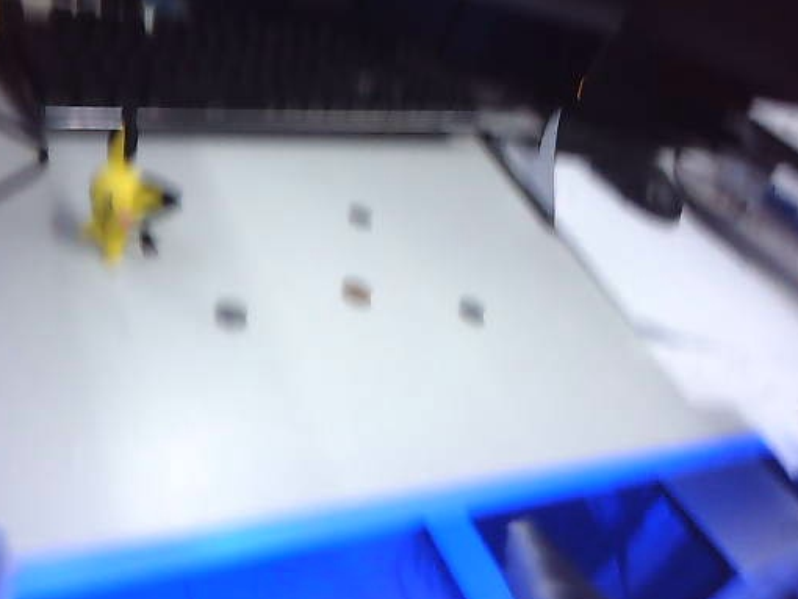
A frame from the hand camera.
### Estimate the left/right move needed to align the gripper with the brownish coin at (x=357, y=288).
(a) 2.9 centimetres to the right
(b) 2.9 centimetres to the left
a

### What is the depth value of the brownish coin at (x=357, y=288)?
(a) 65.2 centimetres
(b) 32.3 centimetres
(c) 22.7 centimetres
(d) 45.9 centimetres
d

### how far forward must the claw go to be level with the doll at (x=125, y=205)
(a) 27.6 centimetres
(b) 49.1 centimetres
a

### What lateral correction lines the TCP up with the doll at (x=125, y=205)?
(a) 9.7 centimetres to the right
(b) 9.7 centimetres to the left
b

